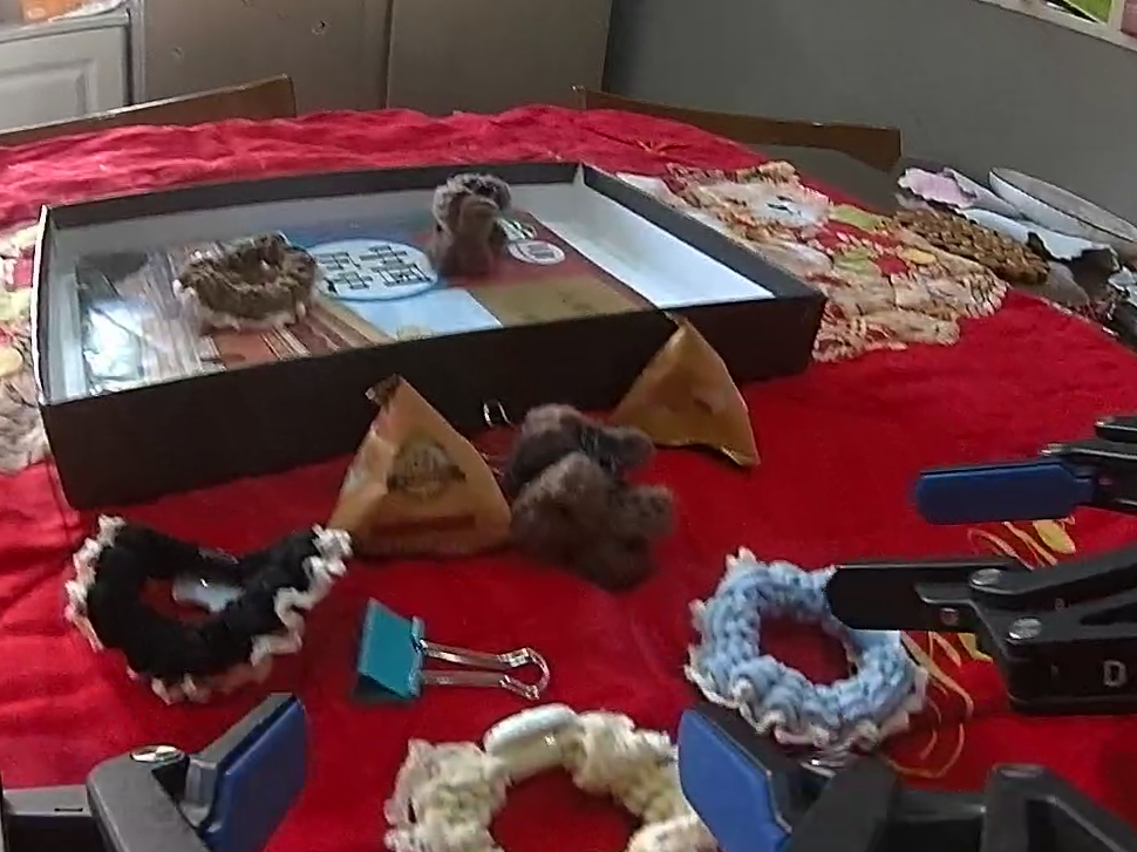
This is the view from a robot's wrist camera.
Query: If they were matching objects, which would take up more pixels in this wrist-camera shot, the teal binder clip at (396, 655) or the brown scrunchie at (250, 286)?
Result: the teal binder clip
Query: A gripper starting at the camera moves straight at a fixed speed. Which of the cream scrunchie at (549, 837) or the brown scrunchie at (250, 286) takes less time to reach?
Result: the cream scrunchie
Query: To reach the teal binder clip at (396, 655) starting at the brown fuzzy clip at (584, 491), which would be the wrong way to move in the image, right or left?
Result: right
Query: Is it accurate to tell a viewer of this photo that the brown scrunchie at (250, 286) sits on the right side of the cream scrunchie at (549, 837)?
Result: no
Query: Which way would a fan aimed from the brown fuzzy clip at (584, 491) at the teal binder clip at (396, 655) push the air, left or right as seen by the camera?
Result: left
